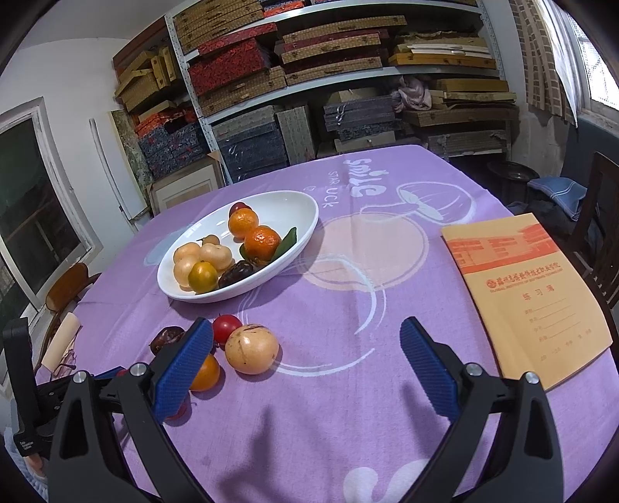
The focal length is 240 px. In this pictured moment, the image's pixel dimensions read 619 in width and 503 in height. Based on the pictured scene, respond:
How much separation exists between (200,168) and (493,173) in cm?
179.1

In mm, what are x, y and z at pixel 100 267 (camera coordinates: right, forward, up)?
(-1267, 1069, -72)

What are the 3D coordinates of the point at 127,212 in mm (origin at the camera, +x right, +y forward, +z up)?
(-1234, 1297, 298)

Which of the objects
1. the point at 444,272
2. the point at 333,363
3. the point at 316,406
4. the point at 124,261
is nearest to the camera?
the point at 316,406

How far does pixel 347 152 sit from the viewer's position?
123.9cm

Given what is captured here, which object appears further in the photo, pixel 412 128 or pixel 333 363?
pixel 412 128

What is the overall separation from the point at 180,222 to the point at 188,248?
33.6 centimetres

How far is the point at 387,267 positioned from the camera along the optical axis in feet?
0.801

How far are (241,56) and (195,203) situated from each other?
34.78 inches

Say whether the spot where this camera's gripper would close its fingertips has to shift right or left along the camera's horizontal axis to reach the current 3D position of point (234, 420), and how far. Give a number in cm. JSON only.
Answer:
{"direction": "left", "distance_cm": 5.7}

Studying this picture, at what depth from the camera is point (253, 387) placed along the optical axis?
0.569 feet

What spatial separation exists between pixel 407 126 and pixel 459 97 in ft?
1.265

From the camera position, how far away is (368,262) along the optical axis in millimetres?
260

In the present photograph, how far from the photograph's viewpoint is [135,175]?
52.89 inches

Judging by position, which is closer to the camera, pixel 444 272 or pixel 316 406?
pixel 316 406

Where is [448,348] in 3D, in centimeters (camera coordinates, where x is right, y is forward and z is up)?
(5.6, 7.6, -3.6)

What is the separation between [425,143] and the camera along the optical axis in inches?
43.63

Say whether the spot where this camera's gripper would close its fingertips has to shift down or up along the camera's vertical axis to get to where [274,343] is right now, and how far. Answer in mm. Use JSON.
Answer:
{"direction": "down", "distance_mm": 35}

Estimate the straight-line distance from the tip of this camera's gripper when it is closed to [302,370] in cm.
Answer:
7.5

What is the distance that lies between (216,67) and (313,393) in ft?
4.711

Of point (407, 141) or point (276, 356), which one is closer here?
point (276, 356)

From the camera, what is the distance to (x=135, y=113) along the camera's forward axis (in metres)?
1.238

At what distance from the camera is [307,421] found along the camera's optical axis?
140 millimetres

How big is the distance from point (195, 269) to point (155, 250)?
319 millimetres

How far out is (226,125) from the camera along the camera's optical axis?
4.081 feet

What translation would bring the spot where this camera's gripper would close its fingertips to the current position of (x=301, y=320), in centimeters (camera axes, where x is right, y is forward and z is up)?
(-0.5, 9.1, -2.6)

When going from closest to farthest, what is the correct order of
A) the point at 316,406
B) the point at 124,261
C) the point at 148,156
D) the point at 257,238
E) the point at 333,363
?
the point at 316,406 → the point at 333,363 → the point at 257,238 → the point at 124,261 → the point at 148,156
